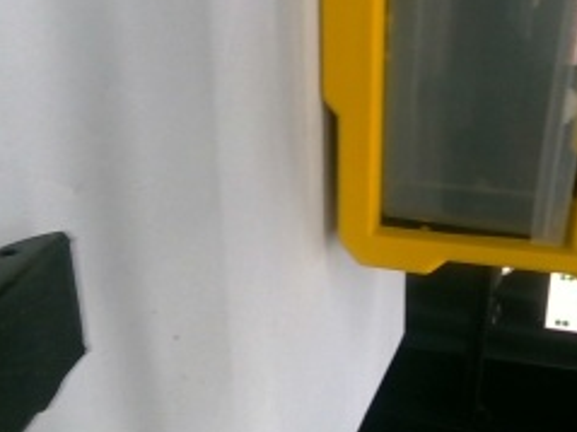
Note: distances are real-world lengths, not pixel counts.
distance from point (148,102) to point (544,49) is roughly 6 inches
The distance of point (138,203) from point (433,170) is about 6 inches.
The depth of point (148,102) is 5 inches.
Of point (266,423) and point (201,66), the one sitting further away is point (266,423).
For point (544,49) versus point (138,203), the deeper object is point (544,49).
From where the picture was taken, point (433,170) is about 9 inches away.
